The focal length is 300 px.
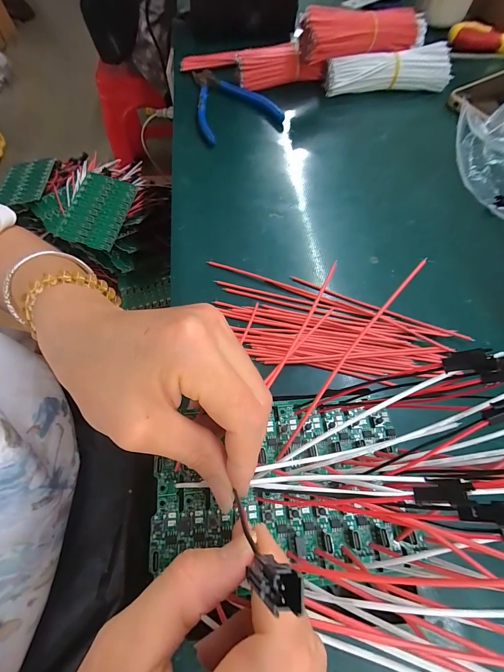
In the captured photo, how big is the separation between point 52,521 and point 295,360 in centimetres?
21.2

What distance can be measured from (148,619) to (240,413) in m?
0.070

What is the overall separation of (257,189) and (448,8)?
38.2cm

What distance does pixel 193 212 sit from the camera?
30.0 centimetres

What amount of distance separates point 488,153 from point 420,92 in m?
0.145

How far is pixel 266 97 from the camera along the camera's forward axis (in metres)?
0.369

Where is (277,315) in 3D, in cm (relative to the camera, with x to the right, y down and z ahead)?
(2.0, -1.6, 23.9)

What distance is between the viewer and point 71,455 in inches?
9.75

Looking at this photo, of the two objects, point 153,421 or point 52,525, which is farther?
point 52,525

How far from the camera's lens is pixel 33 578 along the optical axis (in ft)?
0.689

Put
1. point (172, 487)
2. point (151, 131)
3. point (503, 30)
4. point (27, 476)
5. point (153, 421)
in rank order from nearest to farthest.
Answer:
1. point (153, 421)
2. point (172, 487)
3. point (27, 476)
4. point (503, 30)
5. point (151, 131)

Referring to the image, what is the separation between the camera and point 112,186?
528mm

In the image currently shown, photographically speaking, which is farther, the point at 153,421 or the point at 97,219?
the point at 97,219

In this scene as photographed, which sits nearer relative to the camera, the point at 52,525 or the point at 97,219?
the point at 52,525

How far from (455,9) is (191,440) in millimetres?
622

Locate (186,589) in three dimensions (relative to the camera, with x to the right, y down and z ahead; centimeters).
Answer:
(-2.2, 8.5, 10.0)

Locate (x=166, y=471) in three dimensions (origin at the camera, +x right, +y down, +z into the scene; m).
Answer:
(-0.048, 0.076, 0.167)

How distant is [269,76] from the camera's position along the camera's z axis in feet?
1.216

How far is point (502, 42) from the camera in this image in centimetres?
40.0

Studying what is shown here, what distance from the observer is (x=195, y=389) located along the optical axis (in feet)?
0.367

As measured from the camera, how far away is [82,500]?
0.886 feet

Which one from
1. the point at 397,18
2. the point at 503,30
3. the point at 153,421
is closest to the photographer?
the point at 153,421

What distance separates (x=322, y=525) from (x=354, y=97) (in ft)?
1.518
